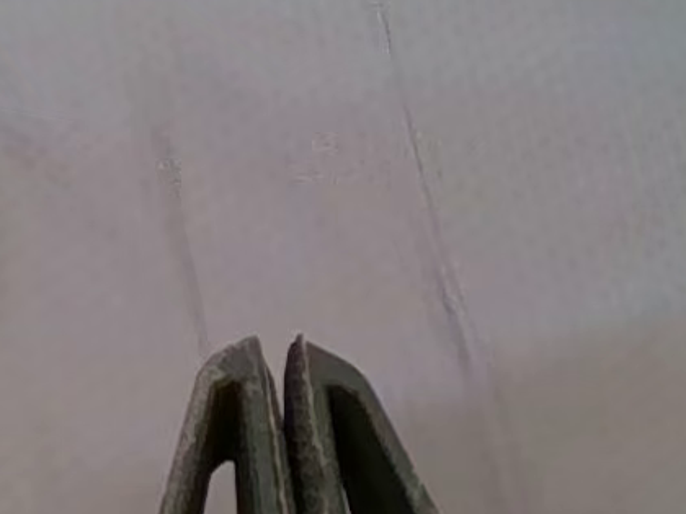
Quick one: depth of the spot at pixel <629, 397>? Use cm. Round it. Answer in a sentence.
The camera is 30 centimeters from the spot at pixel <629, 397>.
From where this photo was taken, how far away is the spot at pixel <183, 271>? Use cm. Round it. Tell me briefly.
Somewhere near 30 centimeters.
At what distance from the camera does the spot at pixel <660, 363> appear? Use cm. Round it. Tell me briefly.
30 centimeters from the camera.
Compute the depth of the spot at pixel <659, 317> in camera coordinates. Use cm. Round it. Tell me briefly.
Roughly 31 centimeters from the viewpoint.
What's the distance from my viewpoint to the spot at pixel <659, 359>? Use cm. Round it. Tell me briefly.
Depth: 30 centimeters.
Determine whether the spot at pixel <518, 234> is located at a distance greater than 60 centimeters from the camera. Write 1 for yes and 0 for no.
0
